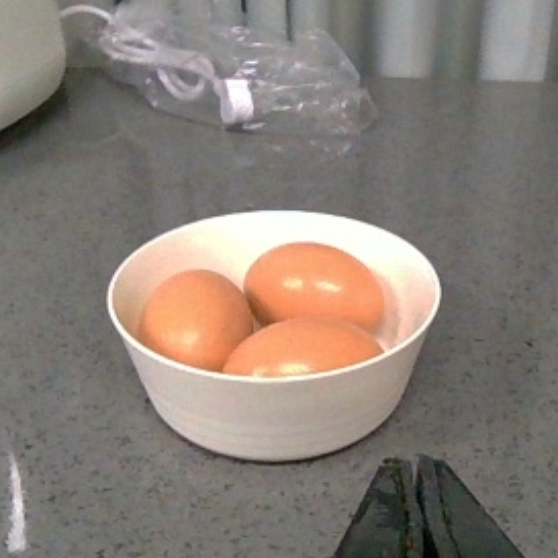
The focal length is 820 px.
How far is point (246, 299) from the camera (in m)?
0.31
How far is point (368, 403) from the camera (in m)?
0.27
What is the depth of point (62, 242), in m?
0.42
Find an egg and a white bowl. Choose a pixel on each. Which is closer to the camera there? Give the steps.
Egg: at (297, 279), depth: about 31.6 cm
White bowl: at (297, 417), depth: about 25.8 cm
Depths: 25.8 < 31.6
Closer to the camera: white bowl
